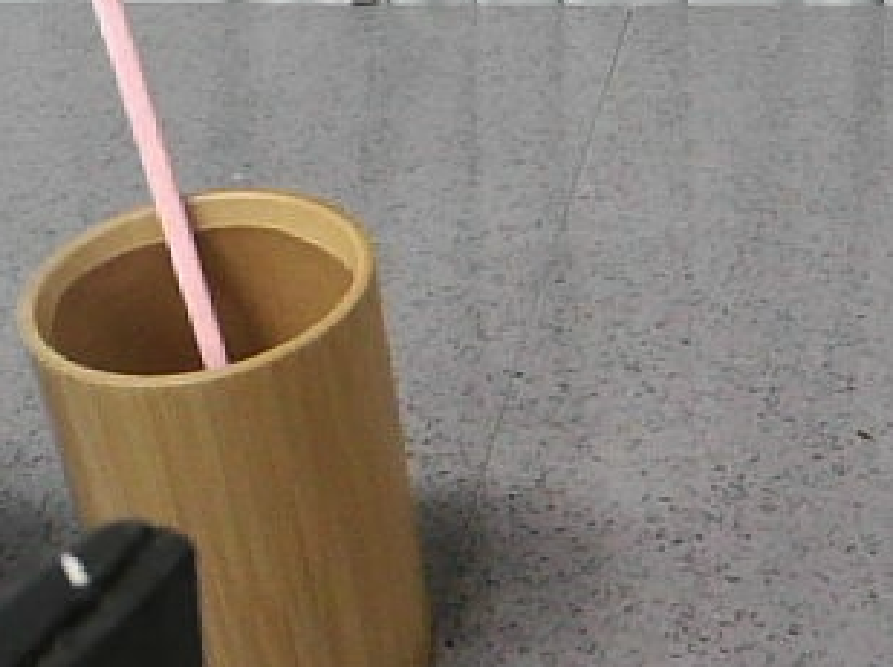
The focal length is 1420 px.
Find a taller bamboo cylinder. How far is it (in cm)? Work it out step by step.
Position in the image: (235, 474)
Endpoints: (91, 525), (405, 446)
Size in the image = √((405 − 91)² + (525 − 446)²) = 324 px
Physical size ≈ 7.5 cm
Distance from the camera = focal length × physical size / size in the image = 1420 × 7.5 / 324 = 32.9 cm
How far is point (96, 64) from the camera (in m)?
0.76
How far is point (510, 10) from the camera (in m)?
0.80
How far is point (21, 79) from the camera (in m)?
0.75
